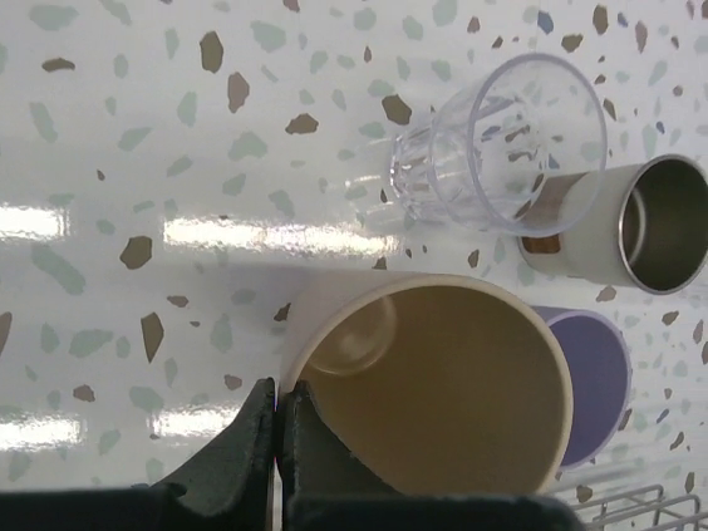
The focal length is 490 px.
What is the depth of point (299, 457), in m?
0.086
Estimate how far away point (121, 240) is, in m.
0.252
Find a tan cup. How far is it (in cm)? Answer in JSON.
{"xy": [438, 377], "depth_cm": 19.7}
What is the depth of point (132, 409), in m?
0.265
